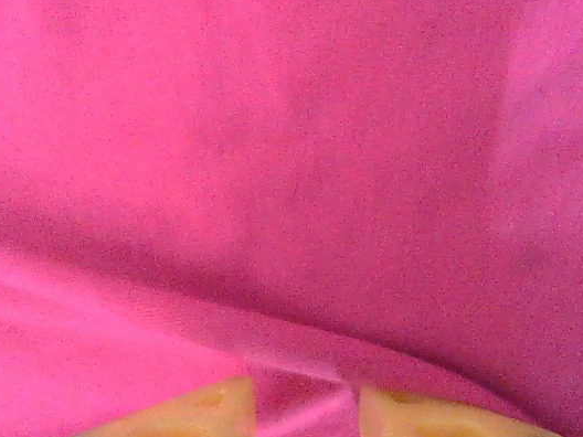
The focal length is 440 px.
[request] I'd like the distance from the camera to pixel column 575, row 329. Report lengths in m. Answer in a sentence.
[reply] In camera coordinates, pixel column 575, row 329 has a depth of 0.069 meters.
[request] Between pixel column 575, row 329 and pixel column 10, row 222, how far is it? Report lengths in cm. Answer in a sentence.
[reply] Going straight from pixel column 10, row 222 to pixel column 575, row 329 covers 11.2 centimeters.
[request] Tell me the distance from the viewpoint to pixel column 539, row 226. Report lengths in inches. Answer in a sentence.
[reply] In camera coordinates, pixel column 539, row 226 has a depth of 2.7 inches.
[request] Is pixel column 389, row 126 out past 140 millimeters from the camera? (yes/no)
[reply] No.
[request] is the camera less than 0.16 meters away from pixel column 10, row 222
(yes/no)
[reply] Yes.
